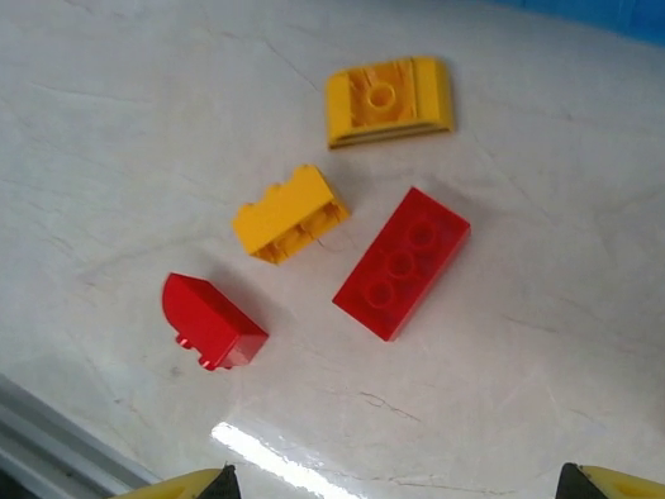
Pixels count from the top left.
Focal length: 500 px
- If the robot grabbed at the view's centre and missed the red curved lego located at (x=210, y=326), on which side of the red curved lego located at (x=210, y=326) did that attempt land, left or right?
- Right
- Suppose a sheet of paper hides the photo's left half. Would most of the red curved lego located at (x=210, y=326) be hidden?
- Yes
